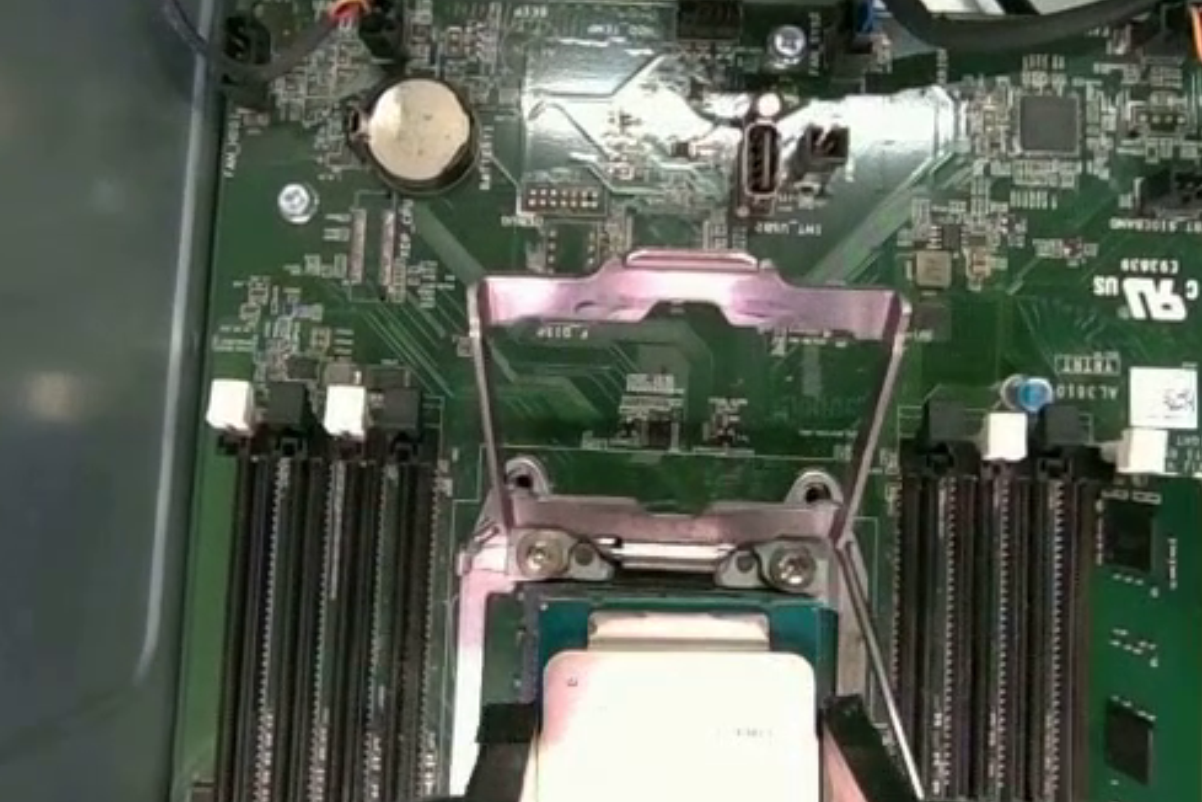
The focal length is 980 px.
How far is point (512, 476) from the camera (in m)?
0.182
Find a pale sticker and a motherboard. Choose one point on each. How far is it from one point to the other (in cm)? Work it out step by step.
Pale sticker: pixel (1163, 394), depth ~ 18.5 cm
Motherboard: pixel (1131, 505), depth ~ 16.6 cm
Offset across the image ~ 2.4 cm
Depth offset = 18.5 - 16.6 = 1.9 cm
Total distance = sqrt(offset across the image**2 + depth offset**2) = sqrt(2.4**2 + 1.9**2) = 3.1 cm
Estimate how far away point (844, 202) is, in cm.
19.0
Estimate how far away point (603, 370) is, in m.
0.187
